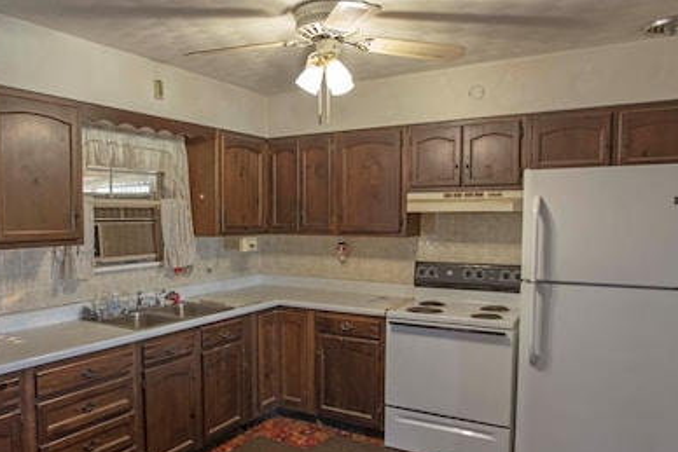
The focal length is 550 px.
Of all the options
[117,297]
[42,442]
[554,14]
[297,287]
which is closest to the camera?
[42,442]

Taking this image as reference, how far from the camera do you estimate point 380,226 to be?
13.1ft

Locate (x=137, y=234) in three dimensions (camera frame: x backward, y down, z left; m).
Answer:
(-3.68, 0.06, 1.39)

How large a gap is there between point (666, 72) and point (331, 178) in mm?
2107

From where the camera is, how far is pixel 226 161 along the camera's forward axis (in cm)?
403

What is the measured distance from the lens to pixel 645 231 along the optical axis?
2.76 metres

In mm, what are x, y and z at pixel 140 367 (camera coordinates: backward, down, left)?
(-2851, 764, 1071)

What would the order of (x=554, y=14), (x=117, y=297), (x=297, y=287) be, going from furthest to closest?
(x=297, y=287) → (x=117, y=297) → (x=554, y=14)

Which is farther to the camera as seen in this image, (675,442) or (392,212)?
(392,212)

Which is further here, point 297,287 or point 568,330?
point 297,287

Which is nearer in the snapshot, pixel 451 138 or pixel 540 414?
pixel 540 414

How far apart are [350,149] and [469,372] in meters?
1.77

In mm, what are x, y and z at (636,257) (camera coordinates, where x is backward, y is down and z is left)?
(-2778, 158, -1403)

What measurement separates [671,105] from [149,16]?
2802 millimetres

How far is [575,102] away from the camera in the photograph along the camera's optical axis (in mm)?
3487

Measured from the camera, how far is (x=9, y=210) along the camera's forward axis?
100 inches

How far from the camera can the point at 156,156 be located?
12.3ft

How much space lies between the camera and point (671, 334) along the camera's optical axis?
273 cm

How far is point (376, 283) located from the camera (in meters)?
4.30

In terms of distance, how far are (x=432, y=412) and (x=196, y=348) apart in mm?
1506

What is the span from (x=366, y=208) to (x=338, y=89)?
1.51 metres

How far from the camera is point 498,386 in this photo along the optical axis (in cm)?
324

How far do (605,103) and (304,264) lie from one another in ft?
7.91
